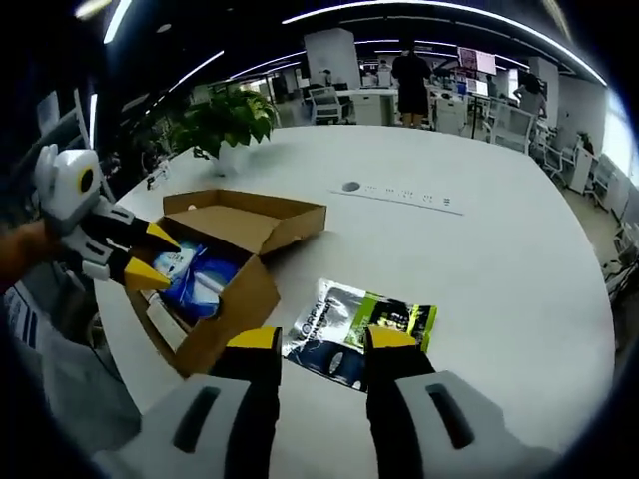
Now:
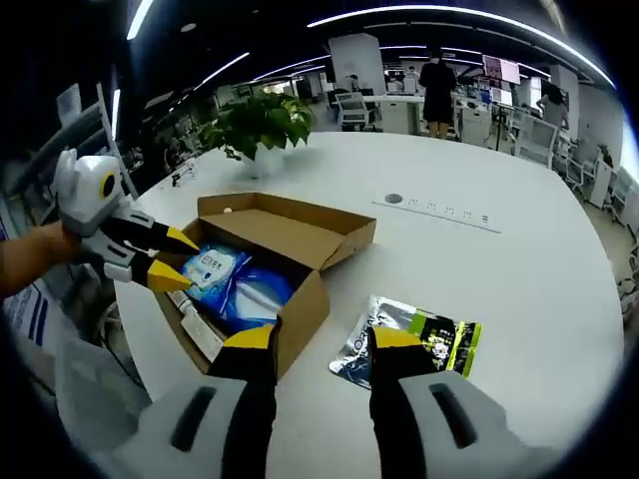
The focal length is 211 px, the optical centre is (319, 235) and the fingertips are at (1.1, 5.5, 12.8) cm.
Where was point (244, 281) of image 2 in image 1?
[200, 271]
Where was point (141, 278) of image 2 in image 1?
[118, 277]
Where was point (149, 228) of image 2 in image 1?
[128, 224]
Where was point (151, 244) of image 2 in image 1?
[130, 242]
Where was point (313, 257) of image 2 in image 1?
[254, 243]
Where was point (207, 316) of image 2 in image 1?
[170, 306]
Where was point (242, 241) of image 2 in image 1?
[199, 235]
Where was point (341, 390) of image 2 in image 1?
[293, 375]
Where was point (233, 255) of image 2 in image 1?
[193, 249]
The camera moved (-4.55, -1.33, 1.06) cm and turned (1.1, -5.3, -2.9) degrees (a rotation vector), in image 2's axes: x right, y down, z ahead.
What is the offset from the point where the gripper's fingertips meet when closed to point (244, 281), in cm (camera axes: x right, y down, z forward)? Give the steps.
In image 1: (200, 271)
Lens distortion: too large to triangulate
Estimated depth ≈ 26.3 cm
Right of the camera ≈ -10.0 cm
Down from the camera ≈ 6.1 cm
Offset = (right, down, depth) - fingertips = (-10.0, 6.1, 26.3) - (1.1, 5.5, 12.8) = (-11.1, 0.6, 13.5) cm
Between the fingers? no
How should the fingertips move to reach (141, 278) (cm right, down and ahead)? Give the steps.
In image 1: (118, 277)
Lens distortion: too large to triangulate
Estimated depth ≈ 14.3 cm
Right of the camera ≈ -16.9 cm
Down from the camera ≈ 4.1 cm
Offset = (right, down, depth) - fingertips = (-16.9, 4.1, 14.3) - (1.1, 5.5, 12.8) = (-18.0, -1.4, 1.5) cm
Between the fingers? no
